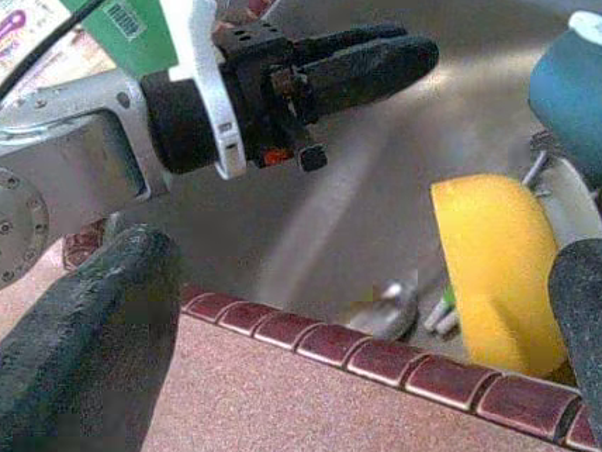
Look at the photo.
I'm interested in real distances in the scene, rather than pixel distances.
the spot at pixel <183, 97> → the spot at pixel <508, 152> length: 0.252 m.
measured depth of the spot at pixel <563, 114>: 0.305 m.
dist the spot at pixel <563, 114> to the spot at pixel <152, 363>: 0.289 m.
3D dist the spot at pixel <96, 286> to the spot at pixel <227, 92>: 0.174 m.
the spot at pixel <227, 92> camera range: 0.237 m.
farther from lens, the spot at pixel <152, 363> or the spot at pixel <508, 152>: The spot at pixel <508, 152>.
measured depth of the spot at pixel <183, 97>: 0.237 m.
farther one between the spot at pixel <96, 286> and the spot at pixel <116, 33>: The spot at pixel <116, 33>.
